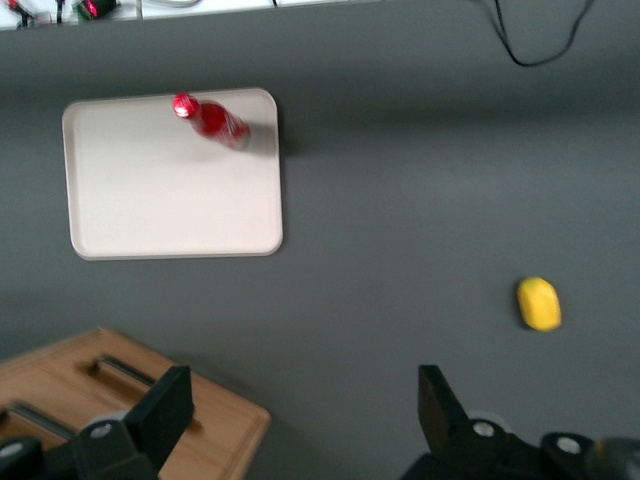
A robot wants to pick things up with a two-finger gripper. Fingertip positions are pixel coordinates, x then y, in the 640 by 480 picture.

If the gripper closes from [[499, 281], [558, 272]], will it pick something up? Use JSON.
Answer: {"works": false, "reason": "slips"}

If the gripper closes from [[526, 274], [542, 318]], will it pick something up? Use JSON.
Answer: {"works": false, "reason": "finger_hits_object"}

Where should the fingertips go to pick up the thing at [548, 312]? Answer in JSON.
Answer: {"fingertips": [[506, 305], [565, 299]]}

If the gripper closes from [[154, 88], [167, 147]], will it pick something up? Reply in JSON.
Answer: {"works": false, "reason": "misses"}

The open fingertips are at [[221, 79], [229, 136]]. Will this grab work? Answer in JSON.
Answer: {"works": false, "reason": "misses"}

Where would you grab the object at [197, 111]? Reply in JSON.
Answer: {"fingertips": [[195, 84], [202, 140]]}

